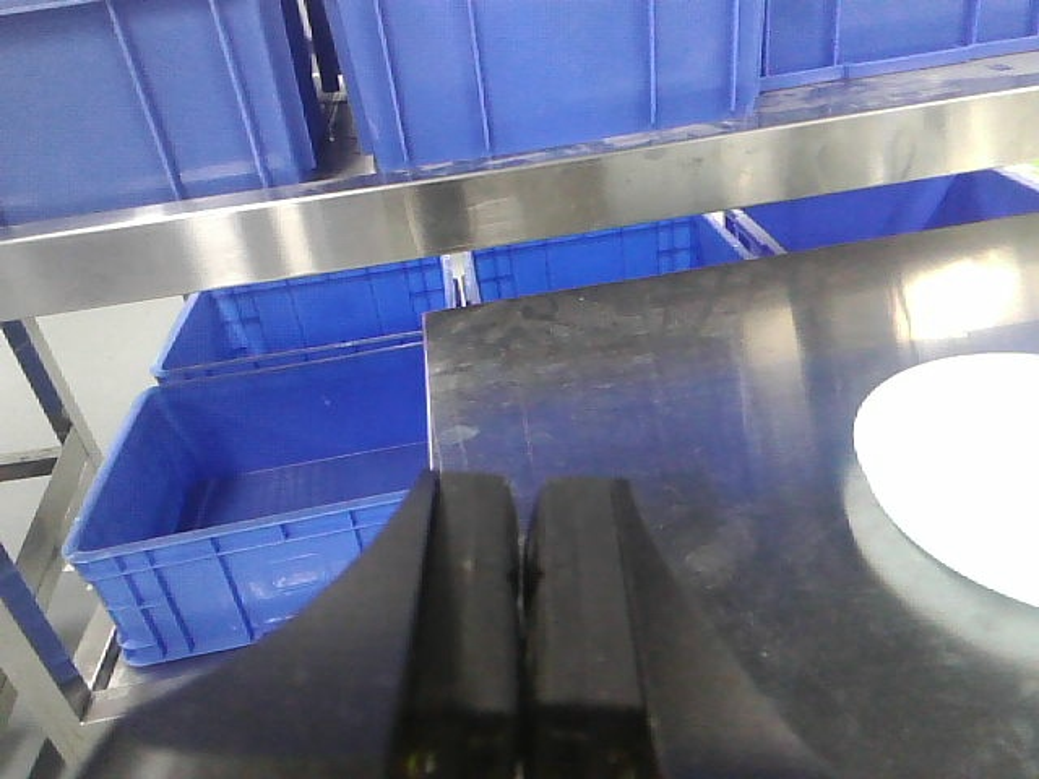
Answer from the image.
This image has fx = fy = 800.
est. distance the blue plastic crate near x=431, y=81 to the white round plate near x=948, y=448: 43 cm.
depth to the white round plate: 42 cm.
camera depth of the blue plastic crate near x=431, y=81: 61 cm.
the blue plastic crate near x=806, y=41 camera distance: 72 cm.
